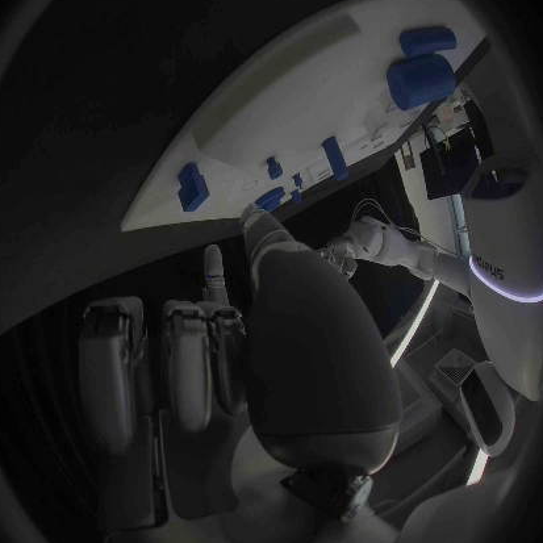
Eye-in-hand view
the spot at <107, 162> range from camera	7cm
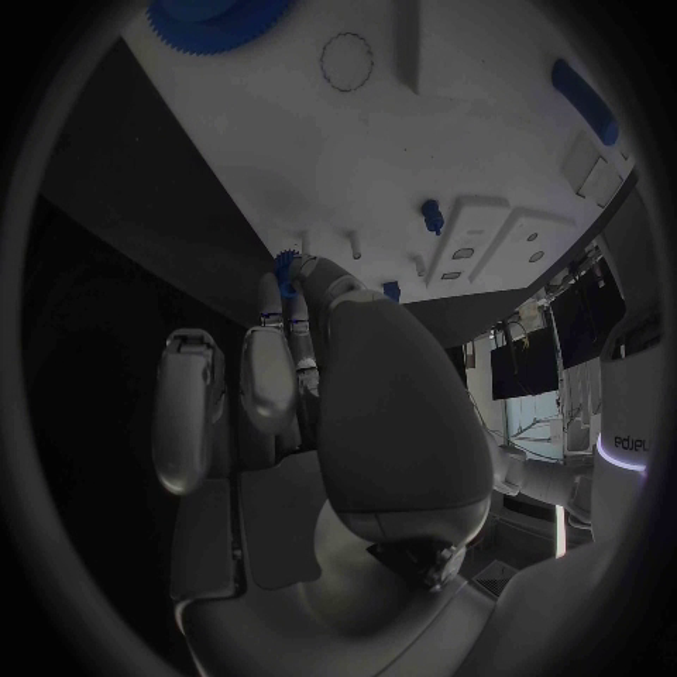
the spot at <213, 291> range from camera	20cm
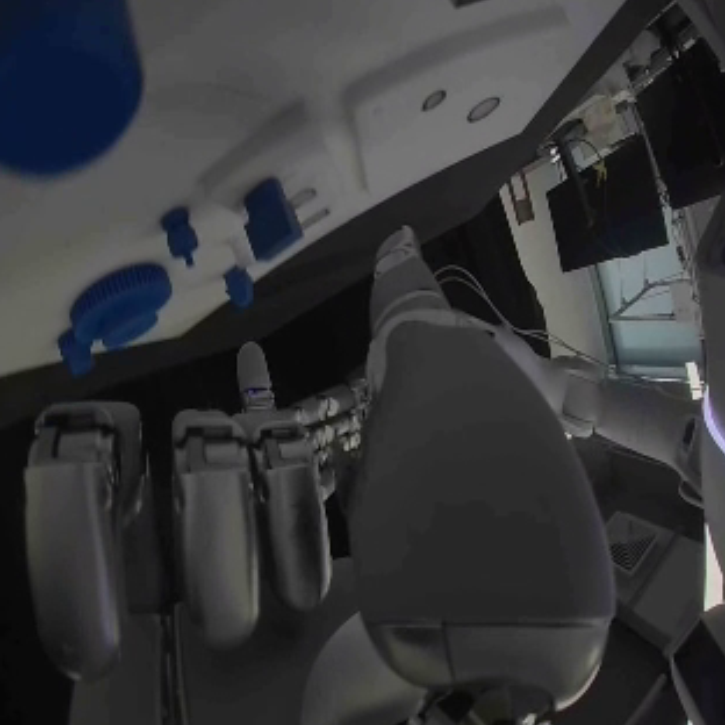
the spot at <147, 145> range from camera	8cm
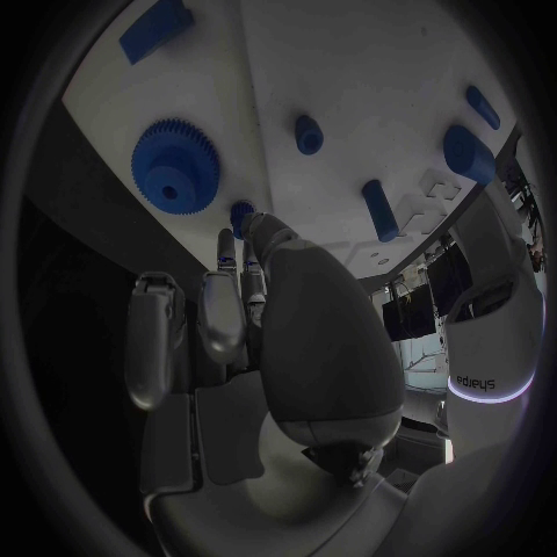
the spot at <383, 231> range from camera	9cm
